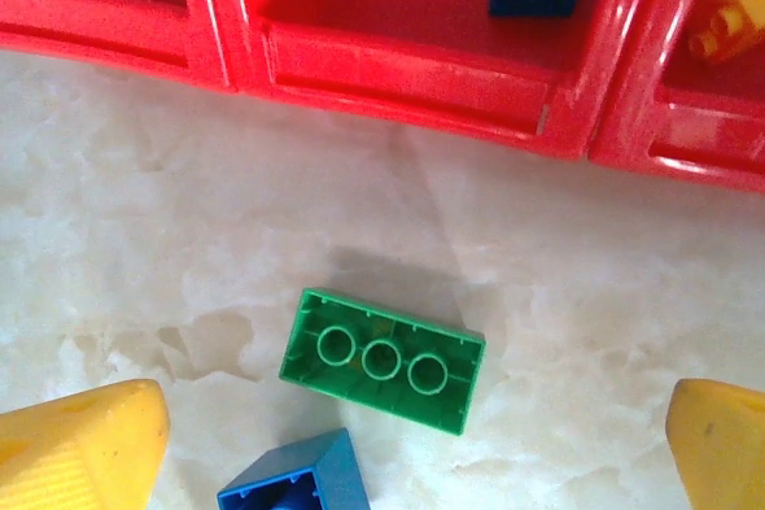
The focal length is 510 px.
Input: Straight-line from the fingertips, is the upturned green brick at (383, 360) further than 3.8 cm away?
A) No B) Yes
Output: B)
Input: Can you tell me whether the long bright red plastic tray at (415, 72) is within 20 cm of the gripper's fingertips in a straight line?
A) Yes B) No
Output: A)
